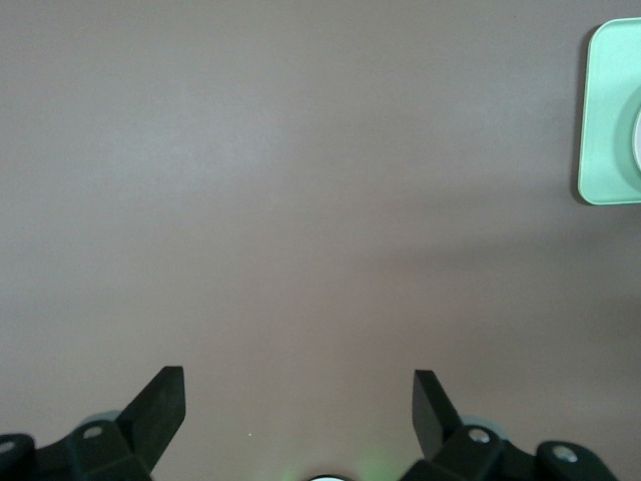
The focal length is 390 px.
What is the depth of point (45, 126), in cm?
59.3
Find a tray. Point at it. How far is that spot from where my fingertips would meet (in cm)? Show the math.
Where the fingertips would meet: at (299, 391), depth ≈ 16.4 cm
Tray: at (608, 169), depth ≈ 60.0 cm
Forward = object depth - fingertip depth = 60.0 - 16.4 = 43.6 cm
Right of the fingertips ≈ 45.4 cm
Down from the fingertips ≈ -17.9 cm
Total distance = √(forward² + right² + down²) = √(43.6² + 45.4² + (-17.9)²) = 65.4 cm
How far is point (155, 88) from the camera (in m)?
0.583
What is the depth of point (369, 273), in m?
0.630
